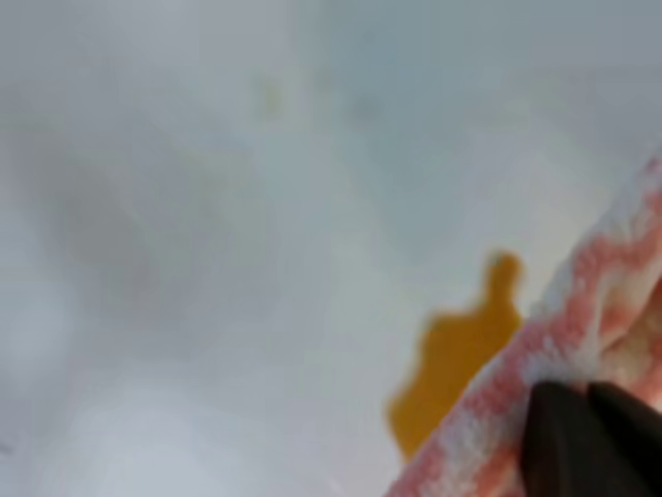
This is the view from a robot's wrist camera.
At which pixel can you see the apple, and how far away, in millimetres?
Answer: can't see any apple
